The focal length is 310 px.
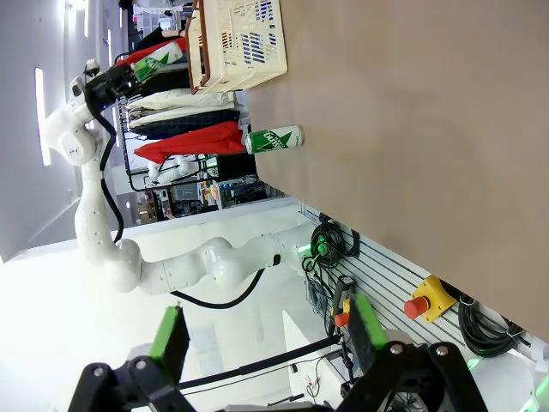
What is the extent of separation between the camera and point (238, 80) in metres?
0.77

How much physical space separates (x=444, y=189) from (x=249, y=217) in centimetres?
188.4

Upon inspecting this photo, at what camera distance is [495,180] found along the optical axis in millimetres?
282

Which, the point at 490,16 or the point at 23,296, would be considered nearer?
the point at 490,16

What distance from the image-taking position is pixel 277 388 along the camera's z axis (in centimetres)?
233.7

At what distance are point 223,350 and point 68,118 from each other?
6.528 ft

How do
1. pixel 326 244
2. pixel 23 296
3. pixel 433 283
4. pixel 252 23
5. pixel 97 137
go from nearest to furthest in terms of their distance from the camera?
pixel 433 283
pixel 252 23
pixel 97 137
pixel 326 244
pixel 23 296

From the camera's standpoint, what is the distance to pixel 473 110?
287mm

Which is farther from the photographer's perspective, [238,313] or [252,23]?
[238,313]

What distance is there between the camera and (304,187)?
2.585ft

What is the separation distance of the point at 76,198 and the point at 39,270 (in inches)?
92.84

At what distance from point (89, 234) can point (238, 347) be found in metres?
1.74

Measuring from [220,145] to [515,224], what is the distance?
1.93 m

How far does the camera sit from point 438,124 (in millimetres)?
346

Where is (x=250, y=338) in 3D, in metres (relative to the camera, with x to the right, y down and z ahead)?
(-0.175, 0.962, 2.207)

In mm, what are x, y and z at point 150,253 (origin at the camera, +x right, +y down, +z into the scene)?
(-844, 285, 1984)

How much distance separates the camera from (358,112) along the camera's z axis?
50.4 centimetres

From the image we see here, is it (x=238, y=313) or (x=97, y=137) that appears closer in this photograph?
(x=97, y=137)

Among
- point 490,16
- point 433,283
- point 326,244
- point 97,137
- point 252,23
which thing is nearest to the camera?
point 490,16

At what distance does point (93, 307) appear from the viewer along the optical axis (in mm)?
1792

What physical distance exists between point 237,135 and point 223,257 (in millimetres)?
1249

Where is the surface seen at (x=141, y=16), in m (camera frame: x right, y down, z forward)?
(-3.624, -5.321, 6.666)

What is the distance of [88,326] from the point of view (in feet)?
5.89
